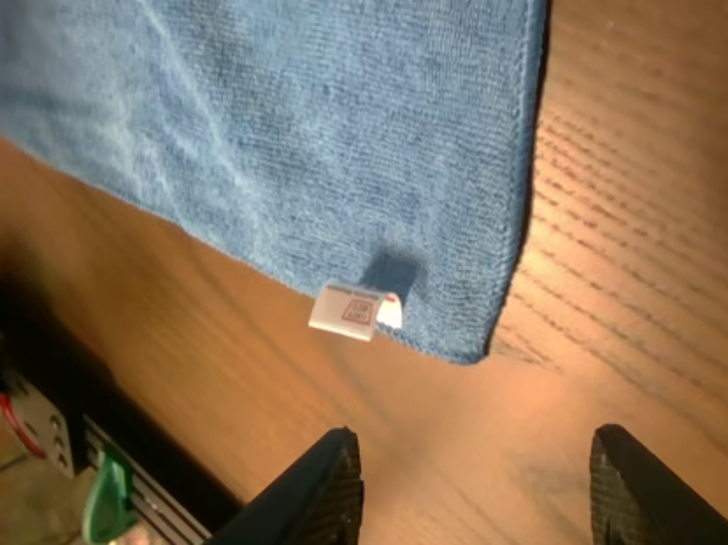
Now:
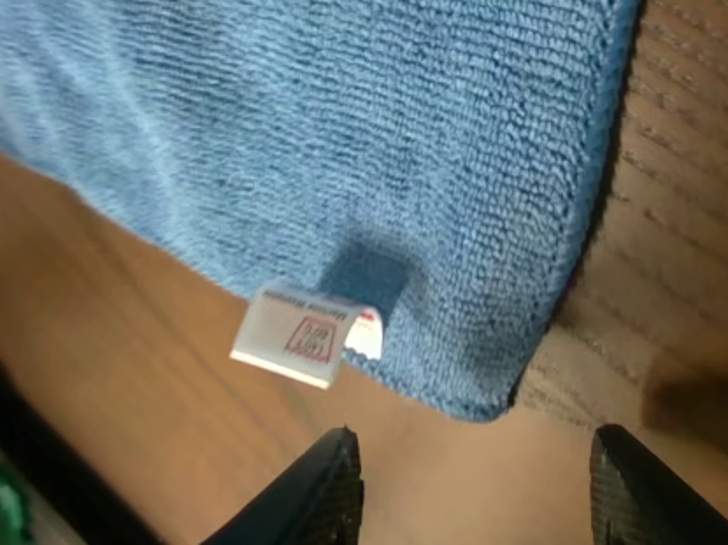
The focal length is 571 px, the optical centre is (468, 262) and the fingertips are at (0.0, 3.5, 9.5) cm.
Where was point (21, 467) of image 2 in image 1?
[125, 447]
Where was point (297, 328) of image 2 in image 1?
[348, 306]
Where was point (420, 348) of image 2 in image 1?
[426, 318]
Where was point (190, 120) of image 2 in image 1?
[272, 179]
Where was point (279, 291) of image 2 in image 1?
[336, 285]
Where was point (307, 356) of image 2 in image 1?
[355, 322]
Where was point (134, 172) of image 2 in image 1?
[227, 212]
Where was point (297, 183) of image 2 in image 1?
[343, 216]
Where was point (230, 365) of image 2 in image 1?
[297, 348]
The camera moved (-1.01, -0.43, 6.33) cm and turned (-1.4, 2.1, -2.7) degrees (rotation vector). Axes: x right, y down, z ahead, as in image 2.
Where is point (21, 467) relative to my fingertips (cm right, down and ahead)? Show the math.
Match in image 1: (125, 447)
Lens distortion: small
Corrected for the turn = (125, 447) rotated by (1.4, -2.1, 2.7) degrees = (90, 419)
Disparity in x = 90 - 21 = 69 px
Pixels from centre = 90 - 468 = -378 px
Depth = (focal length · move right - pixels from centre · move ahead) / disparity = (571 · (-1.01) - (-378) · 6.33) / 69 = (-576.71 - (-2392.74)) / 69 = 1816.03 / 69 = 26.3 cm
Right of the camera ≈ -20.9 cm
Down from the camera ≈ 9.5 cm
Offset = (right, down, depth) - fingertips = (-20.9, 9.5, 26.3) - (0.0, 3.5, 9.5) = (-20.9, 6.0, 16.8) cm
Between the fingers? no
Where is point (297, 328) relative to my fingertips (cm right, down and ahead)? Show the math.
Match in image 1: (348, 306)
Lens distortion: small
Corrected for the turn = (348, 306) rotated by (1.4, -2.1, 2.7) degrees = (325, 286)
Disparity in y = 286 - 328 = -42 px
Pixels from centre = 286 - 262 = 24 px
Depth = (focal length · move down - pixels from centre · move ahead) / disparity = (571 · (-0.43) - 24 · 6.33) / (-42) = (-245.53 - 151.92) / (-42) = -397.45 / (-42) = 9.5 cm
Right of the camera = (x - centre x) · depth / focal length = (297 - 468) · 9.5 / 571 = -2.8 cm
Down from the camera = (y - centre y) · depth / focal length = (328 - 262) · 9.5 / 571 = 1.1 cm
Offset = (right, down, depth) - fingertips = (-2.8, 1.1, 9.5) - (0.0, 3.5, 9.5) = (-2.8, -2.4, 0.0) cm
Between the fingers? no
